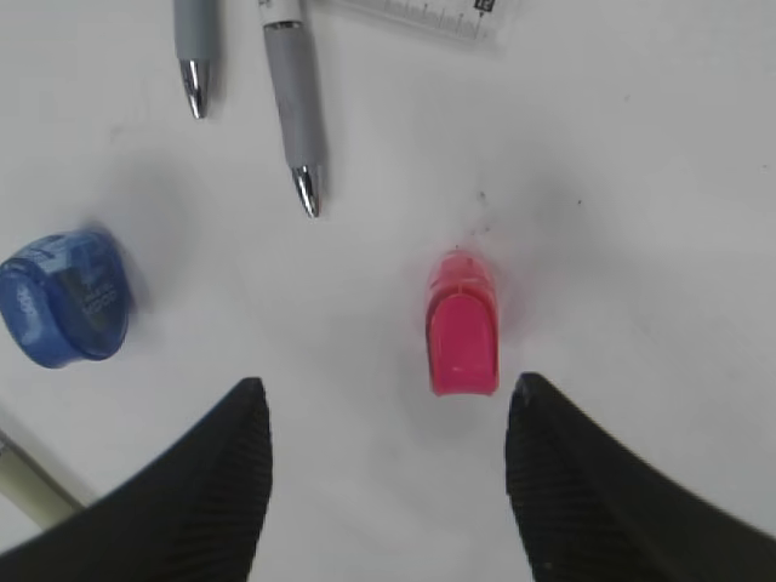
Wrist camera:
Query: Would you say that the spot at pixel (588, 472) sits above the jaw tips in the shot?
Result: No.
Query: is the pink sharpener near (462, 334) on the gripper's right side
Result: yes
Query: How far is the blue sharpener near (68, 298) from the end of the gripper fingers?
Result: It measures 10.6 cm.
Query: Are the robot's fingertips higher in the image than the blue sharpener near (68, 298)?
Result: No.
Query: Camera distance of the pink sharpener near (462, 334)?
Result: The camera is 15.4 cm from the pink sharpener near (462, 334).
